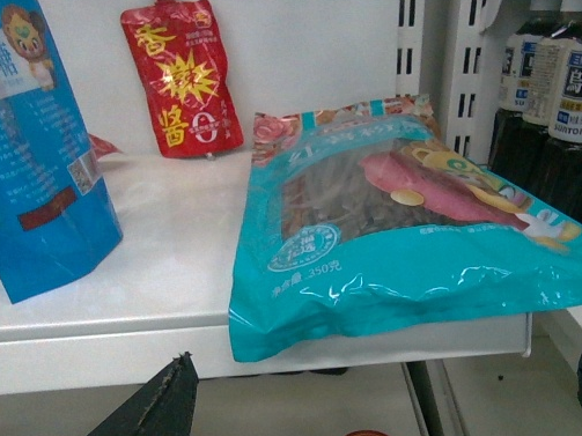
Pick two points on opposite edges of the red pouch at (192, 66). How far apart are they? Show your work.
Physical span ≈ 9.2 cm
Edge pixels: (142, 82), (226, 56)
Apparent span = √((226 − 142)² + (82 − 56)²) = 88 px
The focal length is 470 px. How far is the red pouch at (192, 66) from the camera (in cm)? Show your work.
Distance = focal length × physical span ÷ apparent span = 470 × 9.2 ÷ 88 = 49.1 cm
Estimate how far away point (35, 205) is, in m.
0.26
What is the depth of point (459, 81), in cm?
53.0
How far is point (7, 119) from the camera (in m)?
0.24
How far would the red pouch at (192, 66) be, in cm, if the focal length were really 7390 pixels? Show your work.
Distance = focal length × physical span ÷ apparent span = 7390 × 9.2 ÷ 88 = 772.6 cm
